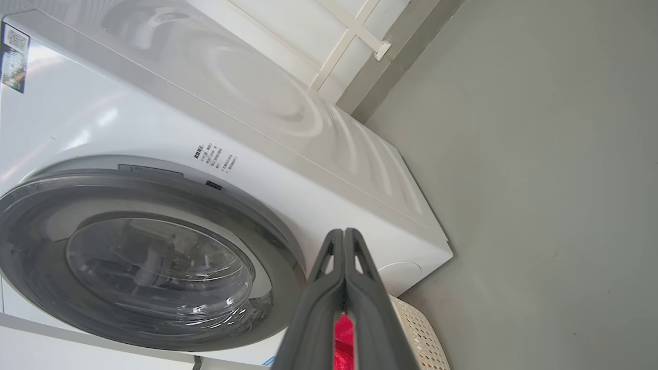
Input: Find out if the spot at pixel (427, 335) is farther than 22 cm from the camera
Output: yep
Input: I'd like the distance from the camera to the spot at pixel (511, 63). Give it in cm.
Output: around 60.3 cm
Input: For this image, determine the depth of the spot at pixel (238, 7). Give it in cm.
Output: around 103.9 cm
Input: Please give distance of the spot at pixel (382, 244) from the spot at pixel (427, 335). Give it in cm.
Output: around 17.0 cm
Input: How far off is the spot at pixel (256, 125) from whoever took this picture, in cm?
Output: around 41.6 cm
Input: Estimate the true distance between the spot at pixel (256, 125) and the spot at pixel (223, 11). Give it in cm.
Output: around 89.6 cm
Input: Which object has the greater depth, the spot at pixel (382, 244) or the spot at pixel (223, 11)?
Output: the spot at pixel (223, 11)
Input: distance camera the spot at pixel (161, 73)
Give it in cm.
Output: around 36.1 cm
